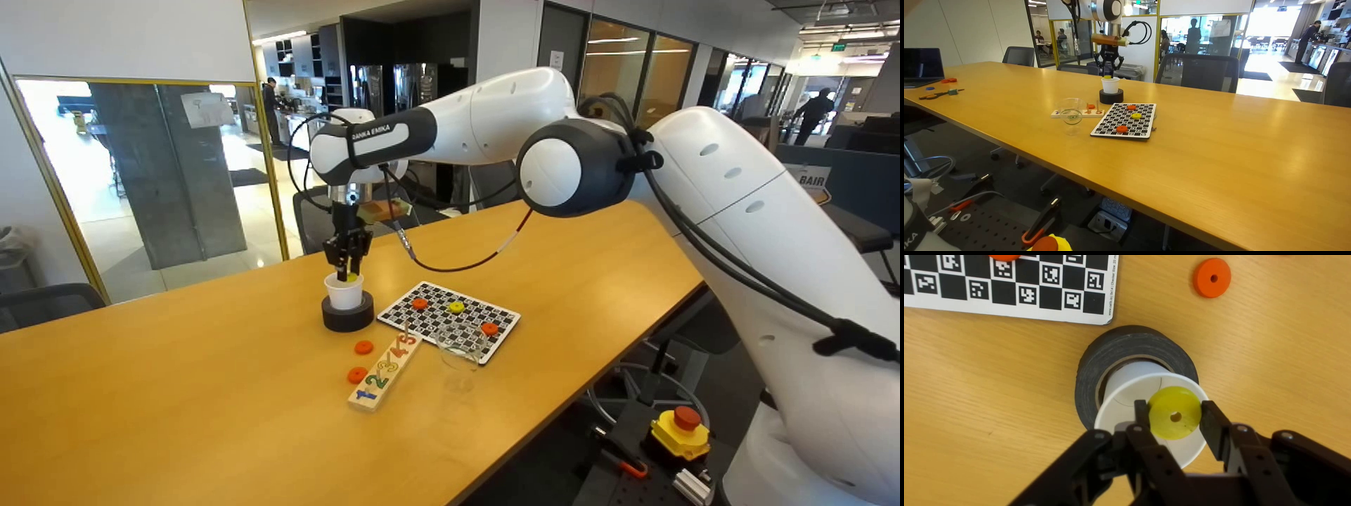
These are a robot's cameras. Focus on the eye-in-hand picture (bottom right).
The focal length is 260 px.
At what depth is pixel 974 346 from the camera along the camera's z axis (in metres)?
0.254

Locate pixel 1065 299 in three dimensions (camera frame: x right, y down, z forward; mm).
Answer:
(-59, -77, 239)

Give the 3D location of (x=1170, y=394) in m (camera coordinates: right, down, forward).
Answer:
(0.027, 0.008, 0.163)

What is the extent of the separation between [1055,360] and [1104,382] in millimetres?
68

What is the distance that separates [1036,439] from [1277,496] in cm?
27.3

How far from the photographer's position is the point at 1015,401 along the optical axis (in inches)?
11.02

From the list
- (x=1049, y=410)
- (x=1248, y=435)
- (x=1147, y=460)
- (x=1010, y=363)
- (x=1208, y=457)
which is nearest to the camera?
(x=1147, y=460)

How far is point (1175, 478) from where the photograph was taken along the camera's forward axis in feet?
0.279

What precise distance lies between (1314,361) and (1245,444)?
27.0 cm

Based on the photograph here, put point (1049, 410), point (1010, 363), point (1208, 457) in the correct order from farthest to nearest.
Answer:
point (1208, 457), point (1049, 410), point (1010, 363)

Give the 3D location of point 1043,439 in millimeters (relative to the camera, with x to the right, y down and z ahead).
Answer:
(-100, 67, 301)

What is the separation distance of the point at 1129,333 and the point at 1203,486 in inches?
6.18

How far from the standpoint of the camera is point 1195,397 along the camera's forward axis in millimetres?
164

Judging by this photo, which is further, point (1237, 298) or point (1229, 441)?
point (1237, 298)

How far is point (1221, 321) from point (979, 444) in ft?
0.998

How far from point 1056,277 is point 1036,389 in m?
0.118

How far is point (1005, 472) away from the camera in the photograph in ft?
1.021

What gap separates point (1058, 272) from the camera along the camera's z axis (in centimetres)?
22.9

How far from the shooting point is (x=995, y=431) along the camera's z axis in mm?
290

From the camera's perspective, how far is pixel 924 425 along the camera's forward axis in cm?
27.6

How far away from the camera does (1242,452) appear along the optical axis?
0.328 feet

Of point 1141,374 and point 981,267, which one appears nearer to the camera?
point 1141,374

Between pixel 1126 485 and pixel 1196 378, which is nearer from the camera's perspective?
pixel 1196 378
